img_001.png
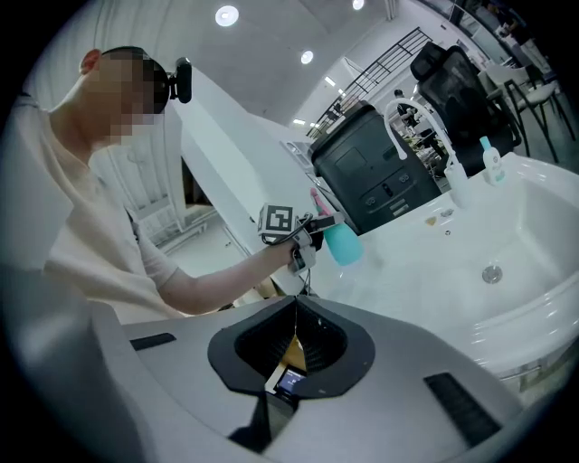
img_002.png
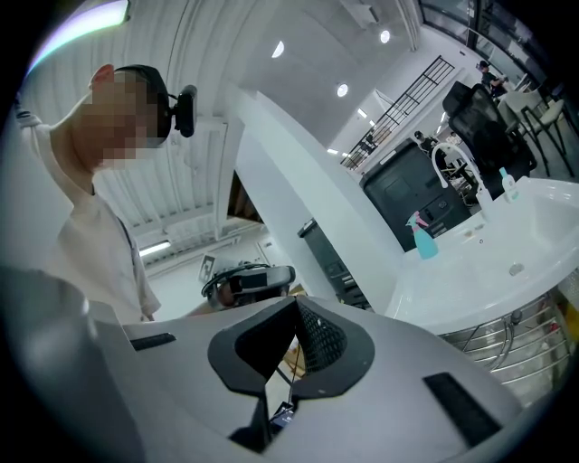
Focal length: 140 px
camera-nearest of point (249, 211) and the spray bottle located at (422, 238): The spray bottle located at (422, 238).
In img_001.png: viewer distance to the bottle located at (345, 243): 311 mm.
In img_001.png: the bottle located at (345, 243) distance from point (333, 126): 650 mm.
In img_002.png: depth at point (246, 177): 1654 mm.
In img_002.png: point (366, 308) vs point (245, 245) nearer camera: Point (366, 308).
